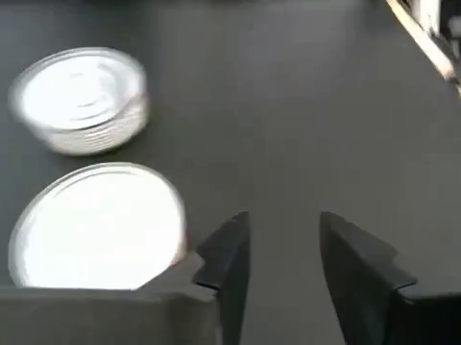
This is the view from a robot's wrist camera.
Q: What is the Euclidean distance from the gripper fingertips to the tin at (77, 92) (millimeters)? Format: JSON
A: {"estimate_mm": 198}
